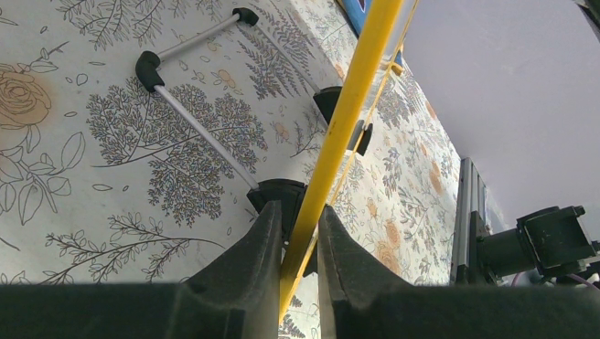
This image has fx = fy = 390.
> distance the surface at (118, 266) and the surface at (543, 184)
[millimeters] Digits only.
871
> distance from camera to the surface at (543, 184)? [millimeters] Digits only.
814
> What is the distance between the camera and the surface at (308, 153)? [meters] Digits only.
0.342
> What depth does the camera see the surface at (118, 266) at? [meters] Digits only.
0.179
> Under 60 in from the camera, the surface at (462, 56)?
yep
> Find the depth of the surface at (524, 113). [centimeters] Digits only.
77.3
